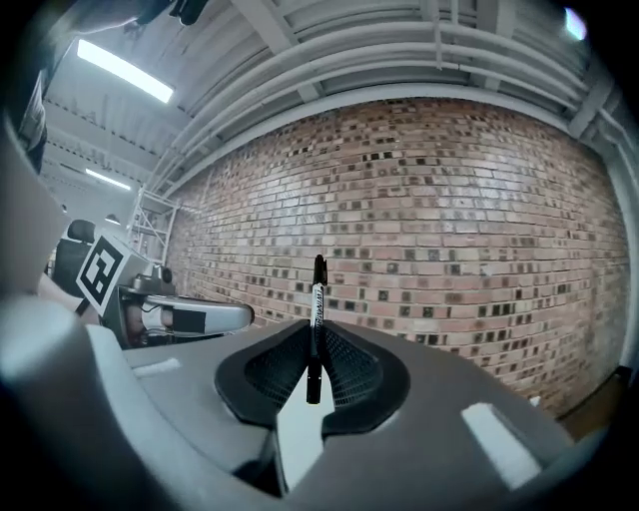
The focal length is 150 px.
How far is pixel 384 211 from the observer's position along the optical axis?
2.191ft

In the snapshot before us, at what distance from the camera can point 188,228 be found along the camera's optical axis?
1.50m

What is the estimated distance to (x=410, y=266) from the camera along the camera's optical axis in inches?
22.91

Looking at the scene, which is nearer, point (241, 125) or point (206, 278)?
point (206, 278)

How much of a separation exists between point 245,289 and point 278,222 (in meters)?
0.49

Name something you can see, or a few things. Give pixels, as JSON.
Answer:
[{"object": "pen", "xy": [318, 298]}]

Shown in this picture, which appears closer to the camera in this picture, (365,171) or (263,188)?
(365,171)

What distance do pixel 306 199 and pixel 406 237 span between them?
22.76 inches

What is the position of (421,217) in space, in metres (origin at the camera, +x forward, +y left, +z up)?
(0.595, -0.472, 0.145)

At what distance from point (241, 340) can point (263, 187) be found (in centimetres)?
115.7

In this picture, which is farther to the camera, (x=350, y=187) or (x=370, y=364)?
(x=350, y=187)

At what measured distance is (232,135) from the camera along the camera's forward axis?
1.70m

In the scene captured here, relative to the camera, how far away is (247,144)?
4.347ft

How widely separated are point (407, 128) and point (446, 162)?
329 mm

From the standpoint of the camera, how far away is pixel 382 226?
66.0cm

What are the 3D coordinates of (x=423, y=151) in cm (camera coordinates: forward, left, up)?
(63.2, -57.7, 53.2)

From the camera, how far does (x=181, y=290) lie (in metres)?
1.33

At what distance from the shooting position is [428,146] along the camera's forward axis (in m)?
0.62
